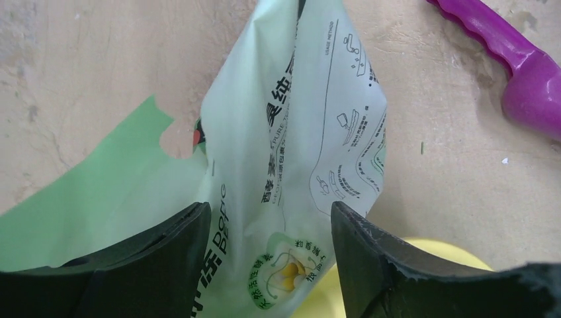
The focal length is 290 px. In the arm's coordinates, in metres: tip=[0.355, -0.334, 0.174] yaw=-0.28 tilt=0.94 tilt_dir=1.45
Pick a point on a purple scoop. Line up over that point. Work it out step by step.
Purple scoop: pixel (532, 91)
Where the gripper would land: (269, 209)
Gap right in the picture: about 0.191 m
Gap up in the picture: about 0.091 m
Picture right, in the arm's axes = (cos(yaw), sin(yaw)) = (cos(-0.28), sin(-0.28)) = (0.961, -0.276)
Picture up, in the arm's axes = (-sin(yaw), cos(yaw)) = (0.276, 0.961)
Move = gap right * picture right + gap up * picture up = 0.191 * (0.961, -0.276) + 0.091 * (0.276, 0.961) = (0.209, 0.035) m
New position = tip + move = (0.355, -0.334) + (0.209, 0.035) = (0.564, -0.299) m
Distance to move = sqrt(0.209^2 + 0.035^2) = 0.212 m
Lined up before the move (within 0.02 m)? 0.212 >= 0.02, so no
